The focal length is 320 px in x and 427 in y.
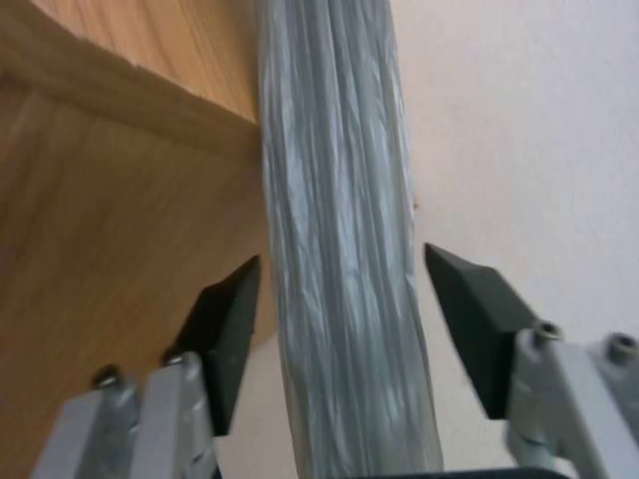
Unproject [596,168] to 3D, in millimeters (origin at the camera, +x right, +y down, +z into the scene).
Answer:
(232, -46, 268)

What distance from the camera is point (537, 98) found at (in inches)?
11.31

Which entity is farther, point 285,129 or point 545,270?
point 545,270

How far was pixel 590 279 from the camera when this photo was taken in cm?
27.0

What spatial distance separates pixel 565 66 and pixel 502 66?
4.9 cm

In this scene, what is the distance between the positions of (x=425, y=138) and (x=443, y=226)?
0.07 m

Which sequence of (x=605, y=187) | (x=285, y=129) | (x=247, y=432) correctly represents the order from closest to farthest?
(x=285, y=129) < (x=605, y=187) < (x=247, y=432)

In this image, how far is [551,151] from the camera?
0.927ft

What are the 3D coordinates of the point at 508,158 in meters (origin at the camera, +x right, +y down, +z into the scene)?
(0.175, -0.058, 0.298)

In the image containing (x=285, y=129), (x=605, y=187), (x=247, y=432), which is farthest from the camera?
(x=247, y=432)

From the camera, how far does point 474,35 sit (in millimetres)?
311

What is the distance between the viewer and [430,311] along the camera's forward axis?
32.8 centimetres

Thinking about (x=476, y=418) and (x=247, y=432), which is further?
(x=247, y=432)

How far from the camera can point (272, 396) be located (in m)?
0.42

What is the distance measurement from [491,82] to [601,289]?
16.5 cm

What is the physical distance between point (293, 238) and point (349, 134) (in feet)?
0.11

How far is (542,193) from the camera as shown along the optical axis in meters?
0.29

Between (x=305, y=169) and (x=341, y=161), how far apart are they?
0.041ft

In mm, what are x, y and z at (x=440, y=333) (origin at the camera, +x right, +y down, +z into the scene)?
(121, 69, 324)

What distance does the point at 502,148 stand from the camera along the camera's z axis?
30.0 cm

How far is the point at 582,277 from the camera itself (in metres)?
0.27

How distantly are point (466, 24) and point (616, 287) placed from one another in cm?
21.9

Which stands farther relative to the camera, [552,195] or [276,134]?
[552,195]
